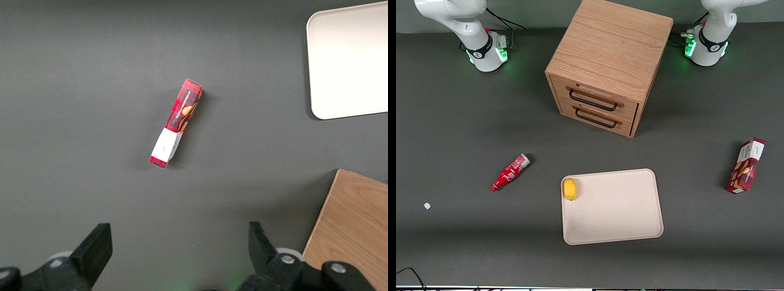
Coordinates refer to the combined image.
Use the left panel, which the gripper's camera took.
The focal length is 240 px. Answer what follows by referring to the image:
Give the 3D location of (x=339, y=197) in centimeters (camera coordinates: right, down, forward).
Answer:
(35.9, 12.1, 58.3)

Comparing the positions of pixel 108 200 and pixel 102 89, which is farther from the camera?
pixel 108 200

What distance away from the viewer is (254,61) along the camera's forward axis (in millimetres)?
599

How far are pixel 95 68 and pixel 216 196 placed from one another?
1.536 feet

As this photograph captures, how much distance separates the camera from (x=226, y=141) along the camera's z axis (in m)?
0.630

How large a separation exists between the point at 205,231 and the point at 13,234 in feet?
1.836

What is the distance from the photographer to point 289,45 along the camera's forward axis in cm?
59.1

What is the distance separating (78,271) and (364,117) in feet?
2.353

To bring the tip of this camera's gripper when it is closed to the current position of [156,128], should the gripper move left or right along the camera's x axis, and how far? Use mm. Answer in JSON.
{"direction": "left", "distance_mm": 92}

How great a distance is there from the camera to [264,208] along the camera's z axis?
649 millimetres

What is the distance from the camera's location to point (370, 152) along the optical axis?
0.620m

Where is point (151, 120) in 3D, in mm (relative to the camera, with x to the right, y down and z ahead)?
(-119, -74, 630)

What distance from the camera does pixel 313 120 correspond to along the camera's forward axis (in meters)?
0.614

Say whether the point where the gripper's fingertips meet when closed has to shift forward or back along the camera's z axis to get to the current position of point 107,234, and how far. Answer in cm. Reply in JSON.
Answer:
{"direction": "back", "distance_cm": 2.0}

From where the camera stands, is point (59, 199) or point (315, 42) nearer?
point (315, 42)

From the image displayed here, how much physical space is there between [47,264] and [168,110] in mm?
543

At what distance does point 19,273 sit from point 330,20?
28.76 inches

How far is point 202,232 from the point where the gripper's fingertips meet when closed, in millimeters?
536

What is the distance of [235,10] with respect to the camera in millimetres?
584

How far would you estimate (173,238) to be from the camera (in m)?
0.671

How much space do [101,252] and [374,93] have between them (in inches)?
28.41

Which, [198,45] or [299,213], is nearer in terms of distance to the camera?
[198,45]

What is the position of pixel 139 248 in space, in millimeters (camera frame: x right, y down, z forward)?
(-164, 290, 678)

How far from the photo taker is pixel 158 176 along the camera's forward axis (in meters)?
0.648

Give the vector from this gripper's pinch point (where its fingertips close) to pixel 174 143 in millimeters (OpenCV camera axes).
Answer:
(-36, -65, 379)
